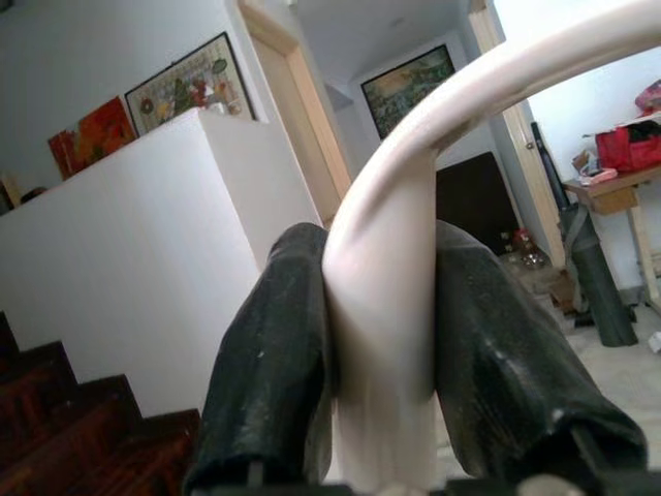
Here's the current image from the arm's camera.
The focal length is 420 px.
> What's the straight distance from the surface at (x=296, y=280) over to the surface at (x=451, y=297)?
2.6 cm
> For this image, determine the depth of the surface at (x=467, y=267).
7.1 cm
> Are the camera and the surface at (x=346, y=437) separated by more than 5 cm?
Yes
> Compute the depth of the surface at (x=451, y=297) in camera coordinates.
6.8 cm
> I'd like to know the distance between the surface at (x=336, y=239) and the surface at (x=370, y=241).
0.6 cm
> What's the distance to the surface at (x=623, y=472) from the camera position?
6.1 cm
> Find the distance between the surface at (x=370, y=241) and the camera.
6.5 cm
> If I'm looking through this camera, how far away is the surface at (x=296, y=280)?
6.7 cm
